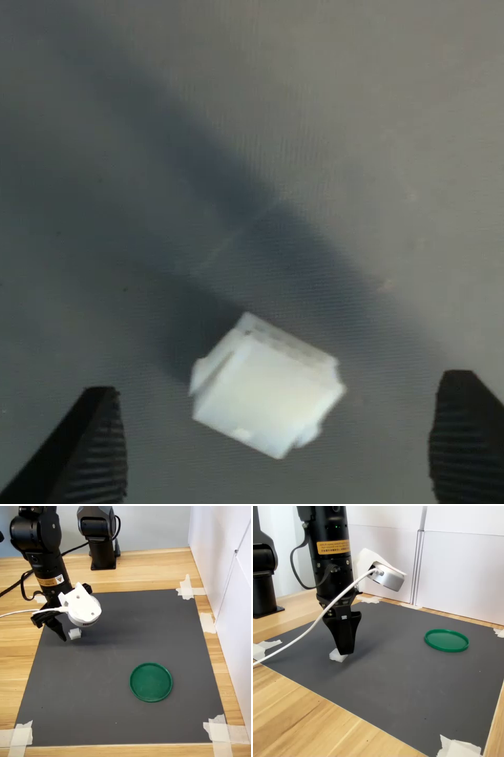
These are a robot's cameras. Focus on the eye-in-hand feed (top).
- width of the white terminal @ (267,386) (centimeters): 3
